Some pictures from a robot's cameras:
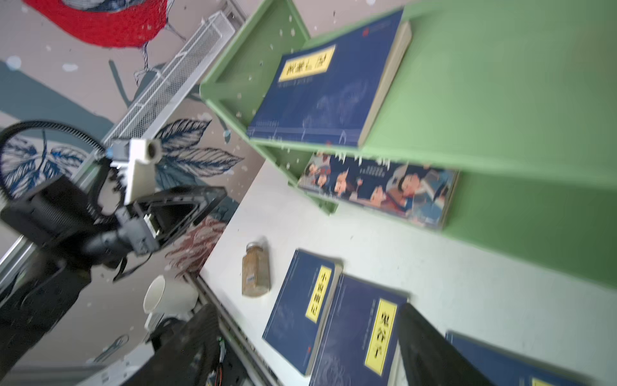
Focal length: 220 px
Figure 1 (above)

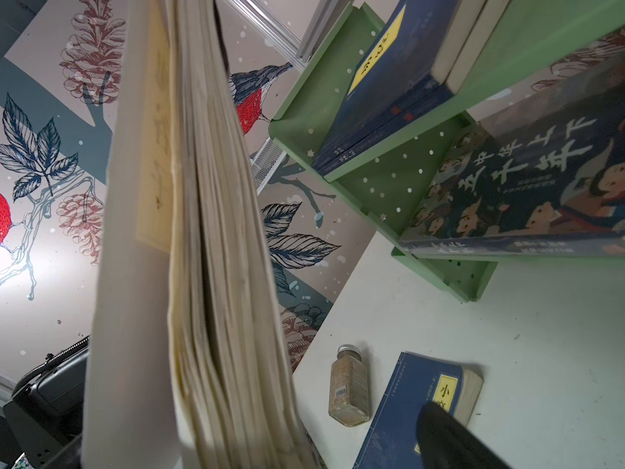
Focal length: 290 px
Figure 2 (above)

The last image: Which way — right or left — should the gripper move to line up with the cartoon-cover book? right
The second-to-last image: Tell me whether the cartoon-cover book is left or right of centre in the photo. right
